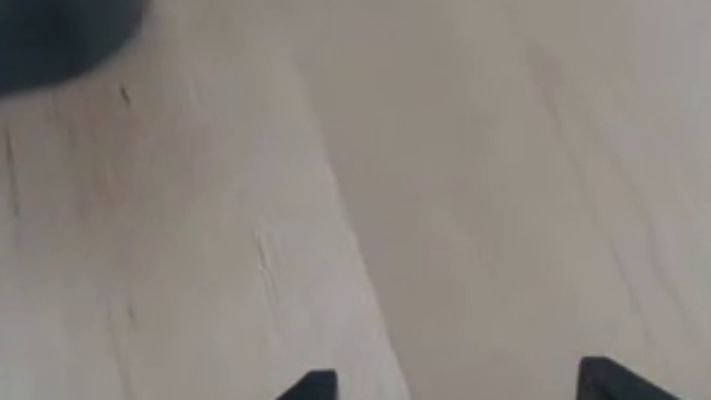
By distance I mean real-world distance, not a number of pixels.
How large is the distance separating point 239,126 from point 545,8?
0.070 meters

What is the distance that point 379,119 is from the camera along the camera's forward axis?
0.155m

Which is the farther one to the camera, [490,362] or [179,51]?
[179,51]

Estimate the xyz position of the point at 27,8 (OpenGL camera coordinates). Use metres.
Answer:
(-0.057, 0.033, -0.140)

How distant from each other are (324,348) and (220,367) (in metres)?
0.018

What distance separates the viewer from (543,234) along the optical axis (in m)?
0.145

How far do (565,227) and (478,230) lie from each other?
17 mm

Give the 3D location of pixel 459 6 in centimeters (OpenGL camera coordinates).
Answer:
(2.2, 4.0, -16.9)

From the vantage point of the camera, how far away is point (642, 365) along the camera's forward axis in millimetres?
134

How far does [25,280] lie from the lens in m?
0.136

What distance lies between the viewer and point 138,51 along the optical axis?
16.0cm

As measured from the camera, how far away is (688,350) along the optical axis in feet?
0.445

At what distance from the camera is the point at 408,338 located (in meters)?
0.134

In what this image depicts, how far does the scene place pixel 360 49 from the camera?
16.3cm

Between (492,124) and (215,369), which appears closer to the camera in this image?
(215,369)

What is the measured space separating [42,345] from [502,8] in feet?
0.370

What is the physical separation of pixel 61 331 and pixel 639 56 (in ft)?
0.412

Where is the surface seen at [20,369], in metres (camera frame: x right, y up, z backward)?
(-0.055, -0.028, -0.128)

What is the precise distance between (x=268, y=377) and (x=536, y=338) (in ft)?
0.154

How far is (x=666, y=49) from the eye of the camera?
0.167 metres

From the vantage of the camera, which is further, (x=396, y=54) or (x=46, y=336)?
(x=396, y=54)
